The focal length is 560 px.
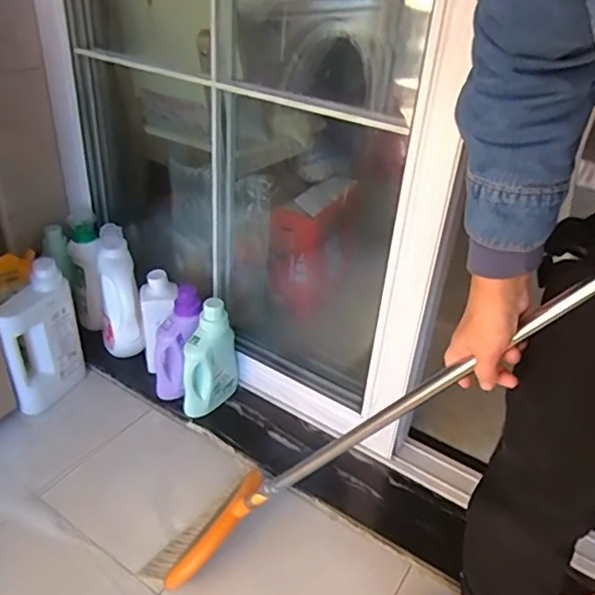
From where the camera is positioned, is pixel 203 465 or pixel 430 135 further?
pixel 203 465

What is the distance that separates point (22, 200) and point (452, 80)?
3.223 ft

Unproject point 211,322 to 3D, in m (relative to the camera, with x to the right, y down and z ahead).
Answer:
(-0.163, 0.047, 1.066)

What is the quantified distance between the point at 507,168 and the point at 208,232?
878mm

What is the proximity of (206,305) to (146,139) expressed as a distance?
600 mm

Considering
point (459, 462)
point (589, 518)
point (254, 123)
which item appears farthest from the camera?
point (254, 123)

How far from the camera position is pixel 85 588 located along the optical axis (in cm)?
83.9

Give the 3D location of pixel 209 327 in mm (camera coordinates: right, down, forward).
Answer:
(-167, 57, 1069)

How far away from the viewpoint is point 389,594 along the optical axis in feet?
2.89

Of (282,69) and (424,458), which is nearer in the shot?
(424,458)

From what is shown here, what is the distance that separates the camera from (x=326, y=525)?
3.184 ft

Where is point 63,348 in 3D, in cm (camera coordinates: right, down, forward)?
(-47.6, 10.5, 114.5)

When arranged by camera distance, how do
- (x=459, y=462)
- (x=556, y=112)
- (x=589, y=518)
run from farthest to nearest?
(x=459, y=462)
(x=589, y=518)
(x=556, y=112)

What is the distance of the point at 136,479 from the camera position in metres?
1.04

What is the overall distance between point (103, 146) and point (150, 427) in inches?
25.66

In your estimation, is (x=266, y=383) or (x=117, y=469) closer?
(x=117, y=469)

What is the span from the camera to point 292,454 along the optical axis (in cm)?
108.3

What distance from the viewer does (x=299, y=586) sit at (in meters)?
0.89

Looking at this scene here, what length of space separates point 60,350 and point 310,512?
59.1 centimetres

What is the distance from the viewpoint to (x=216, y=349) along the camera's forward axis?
1089 mm

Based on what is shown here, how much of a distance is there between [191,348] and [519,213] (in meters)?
0.73

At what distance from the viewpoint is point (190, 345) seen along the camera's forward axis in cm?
107.0

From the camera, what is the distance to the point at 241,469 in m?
1.06
